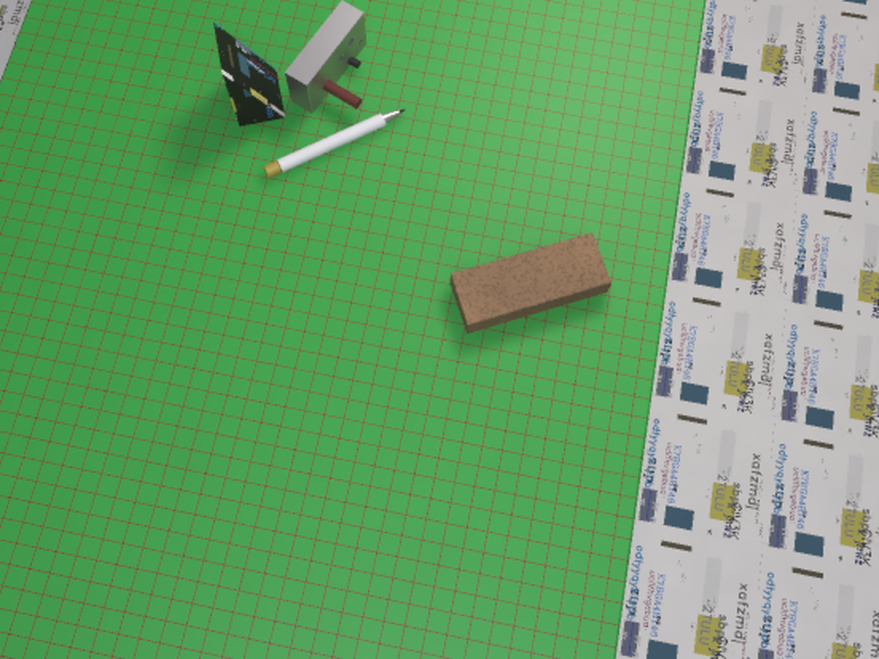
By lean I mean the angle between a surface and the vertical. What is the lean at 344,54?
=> 3 deg
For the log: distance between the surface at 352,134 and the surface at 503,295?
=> 7.8 in
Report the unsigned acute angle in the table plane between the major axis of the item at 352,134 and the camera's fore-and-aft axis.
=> 62 deg
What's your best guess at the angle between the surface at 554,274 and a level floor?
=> 0 deg
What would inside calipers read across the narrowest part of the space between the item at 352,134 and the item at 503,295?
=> 6.1 in
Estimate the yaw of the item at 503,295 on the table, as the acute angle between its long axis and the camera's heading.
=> 72 deg
